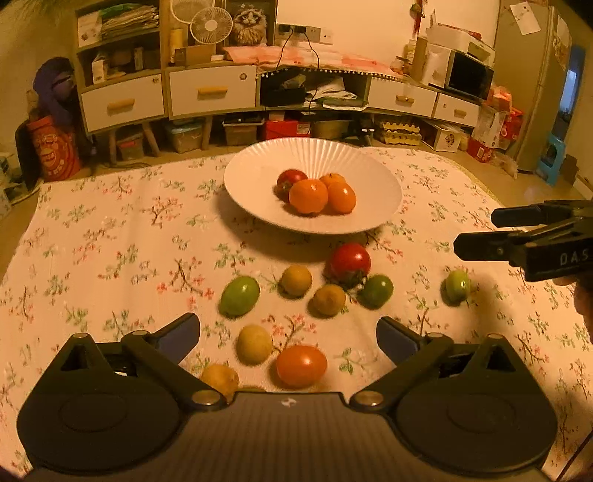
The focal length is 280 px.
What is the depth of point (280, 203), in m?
0.317
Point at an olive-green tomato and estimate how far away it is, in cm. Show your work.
Position in the image: (239, 297)
Edges: (229, 315), (250, 277)
Size in the image = √((250 − 229)² + (315 − 277)²) = 43 px
Physical size ≈ 3.6 cm
Depth = focal length × physical size ÷ size in the image = 280 × 3.6 ÷ 43 = 23.4 cm
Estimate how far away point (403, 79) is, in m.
1.132
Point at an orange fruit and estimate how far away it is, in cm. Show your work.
Position in the image: (307, 196)
Edges: (288, 196), (327, 196)
Size in the image = 327 − 288 = 39 px
Physical size ≈ 4.2 cm
Depth = focal length × physical size ÷ size in the image = 280 × 4.2 ÷ 39 = 30.2 cm
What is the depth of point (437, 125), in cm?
138.3
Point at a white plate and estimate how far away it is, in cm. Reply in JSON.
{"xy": [252, 173], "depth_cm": 33.6}
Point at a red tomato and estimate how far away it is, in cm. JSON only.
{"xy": [301, 365], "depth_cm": 17.5}
